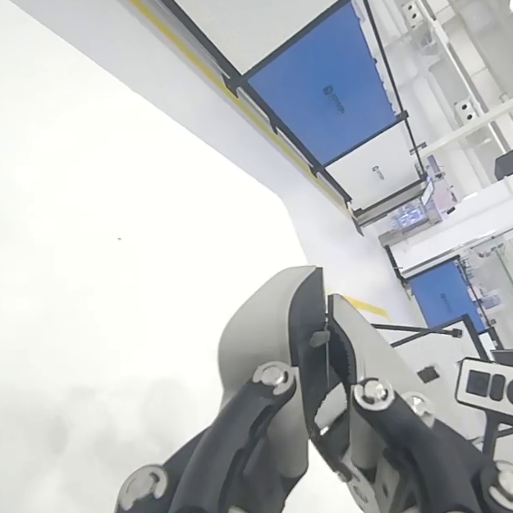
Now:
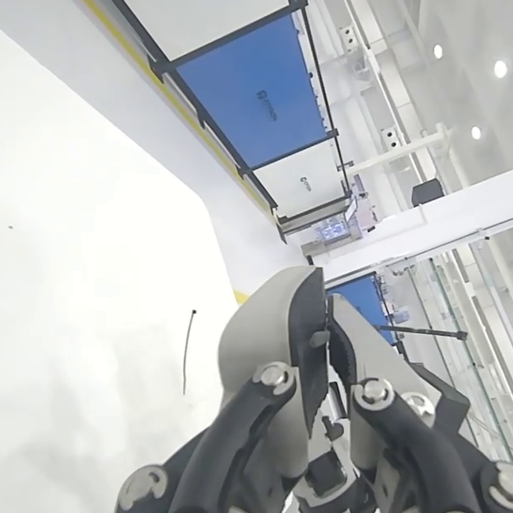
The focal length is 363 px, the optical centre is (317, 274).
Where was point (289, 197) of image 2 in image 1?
[362, 188]
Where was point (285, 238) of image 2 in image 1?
[361, 230]
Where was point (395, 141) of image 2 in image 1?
[471, 113]
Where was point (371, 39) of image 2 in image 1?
[436, 9]
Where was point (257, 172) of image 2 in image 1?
[329, 169]
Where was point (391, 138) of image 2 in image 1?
[467, 110]
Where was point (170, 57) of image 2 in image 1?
[241, 71]
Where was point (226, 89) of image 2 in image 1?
[293, 90]
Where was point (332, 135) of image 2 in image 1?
[402, 117]
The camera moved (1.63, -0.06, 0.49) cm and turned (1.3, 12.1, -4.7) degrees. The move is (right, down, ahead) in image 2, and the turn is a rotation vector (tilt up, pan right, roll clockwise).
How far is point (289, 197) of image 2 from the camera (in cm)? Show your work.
In image 1: (362, 188)
Lens distortion: small
With the camera's turn undone = (362, 188) rotated by (-1.3, -12.1, 4.7) degrees = (292, 198)
Parallax in x = 292 - 289 = 3 px, too small to triangulate
Estimated depth ≈ 279.5 cm
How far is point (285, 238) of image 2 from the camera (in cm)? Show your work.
In image 1: (361, 230)
Lens distortion: small
With the camera's turn undone = (361, 230) rotated by (-1.3, -12.1, 4.7) degrees = (287, 239)
Parallax in x = 287 - 285 = 2 px, too small to triangulate
Estimated depth ≈ 310.5 cm
